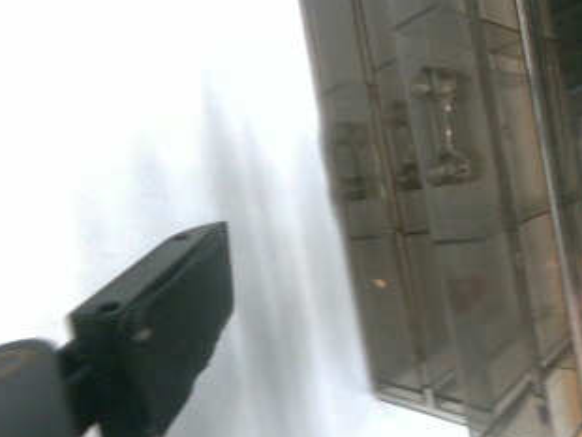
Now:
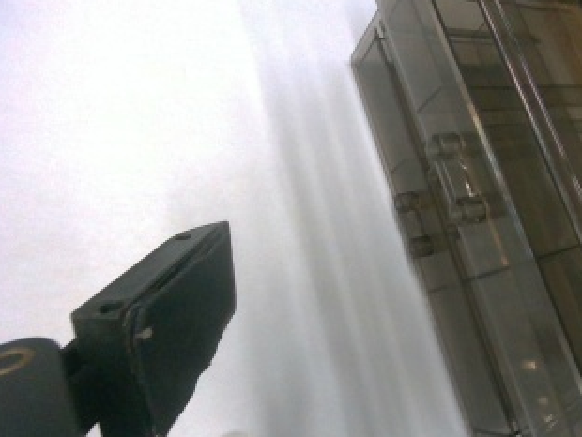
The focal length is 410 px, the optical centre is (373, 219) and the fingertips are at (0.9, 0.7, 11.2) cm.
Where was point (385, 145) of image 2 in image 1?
[321, 58]
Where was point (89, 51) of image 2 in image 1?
out of view
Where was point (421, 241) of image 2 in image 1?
[354, 183]
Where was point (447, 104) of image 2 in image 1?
[441, 29]
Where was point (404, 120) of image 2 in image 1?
[355, 30]
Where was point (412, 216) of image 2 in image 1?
[346, 153]
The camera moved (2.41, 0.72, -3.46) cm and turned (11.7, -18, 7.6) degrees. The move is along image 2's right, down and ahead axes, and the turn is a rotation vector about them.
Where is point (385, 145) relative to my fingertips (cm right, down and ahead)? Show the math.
In image 1: (321, 58)
Lens distortion: small
Without the rotation = (321, 58) rotated by (-11.7, 18, -7.6) degrees = (436, 148)
Disparity in x = 436 − 385 = 51 px
Pixels from centre = 436 − 373 = 63 px
Depth = (focal length × move right − pixels from centre × move ahead) ÷ disparity = (410 × 2.41 − 63 × (-3.46)) ÷ 51 = (988.1 − (-217.98)) ÷ 51 = 1206.08 ÷ 51 = 23.6 cm
Right of the camera = (x − centre x) × depth ÷ focal length = (385 − 373) × 23.6 ÷ 410 = 0.7 cm
Down from the camera = (y − centre y) × depth ÷ focal length = (145 − 219) × 23.6 ÷ 410 = -4.3 cm
From the fingertips = (right, down, depth) − fingertips = (0.7, -4.3, 23.6) − (0.9, 0.7, 11.2) = (-0.2, -5.0, 12.4) cm
Between the fingers? no
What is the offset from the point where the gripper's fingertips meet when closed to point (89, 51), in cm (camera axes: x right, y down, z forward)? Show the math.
In image 1: out of view, so can't triangulate
Depth ≈ 19.4 cm
Right of the camera ≈ -13.6 cm
Down from the camera ≈ -8.0 cm
From the fingertips = (right, down, depth) − fingertips = (-13.6, -8.0, 19.4) − (0.9, 0.7, 11.2) = (-14.5, -8.7, 8.2) cm
Between the fingers? no
